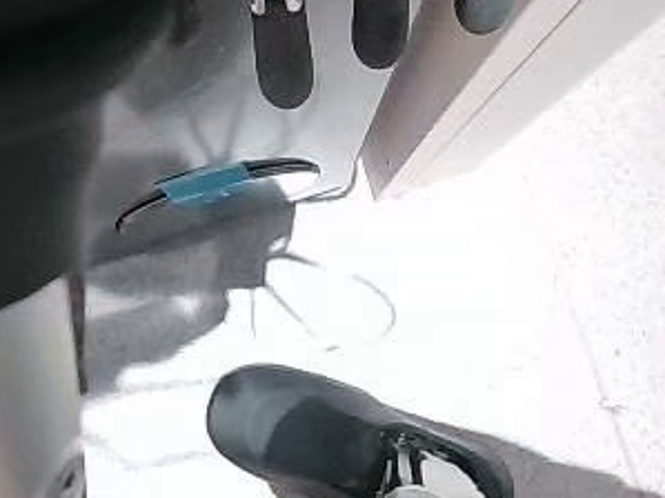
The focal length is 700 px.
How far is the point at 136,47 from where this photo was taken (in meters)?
0.067

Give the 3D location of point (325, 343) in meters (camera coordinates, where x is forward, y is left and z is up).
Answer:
(0.497, 0.005, -0.066)

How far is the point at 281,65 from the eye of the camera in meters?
0.176

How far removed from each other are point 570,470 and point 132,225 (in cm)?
33.5

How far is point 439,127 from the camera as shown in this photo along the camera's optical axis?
0.325 m

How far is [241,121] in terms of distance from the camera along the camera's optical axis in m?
0.311

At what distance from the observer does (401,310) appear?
0.505 metres

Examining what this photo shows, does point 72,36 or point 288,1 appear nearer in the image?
point 72,36

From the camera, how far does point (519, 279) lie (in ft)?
1.688

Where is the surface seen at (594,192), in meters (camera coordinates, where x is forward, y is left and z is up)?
(0.528, -0.192, 0.042)

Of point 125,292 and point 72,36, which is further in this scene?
point 125,292

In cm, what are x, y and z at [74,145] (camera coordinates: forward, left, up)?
(7.3, 2.7, 1.1)

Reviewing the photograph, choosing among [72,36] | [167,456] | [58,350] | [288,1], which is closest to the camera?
[72,36]

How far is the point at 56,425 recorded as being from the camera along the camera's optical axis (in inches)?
4.19

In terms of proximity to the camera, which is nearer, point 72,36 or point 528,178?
point 72,36

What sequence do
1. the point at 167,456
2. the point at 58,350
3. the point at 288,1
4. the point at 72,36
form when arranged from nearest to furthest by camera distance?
the point at 72,36 → the point at 58,350 → the point at 288,1 → the point at 167,456

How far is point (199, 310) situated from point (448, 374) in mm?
180

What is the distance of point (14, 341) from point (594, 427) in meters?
0.482

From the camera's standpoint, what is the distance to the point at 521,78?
28.6cm

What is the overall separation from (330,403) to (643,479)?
22.2 centimetres

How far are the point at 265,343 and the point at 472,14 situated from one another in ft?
1.183

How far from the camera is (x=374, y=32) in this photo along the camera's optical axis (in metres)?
0.175

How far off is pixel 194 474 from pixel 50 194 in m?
0.432
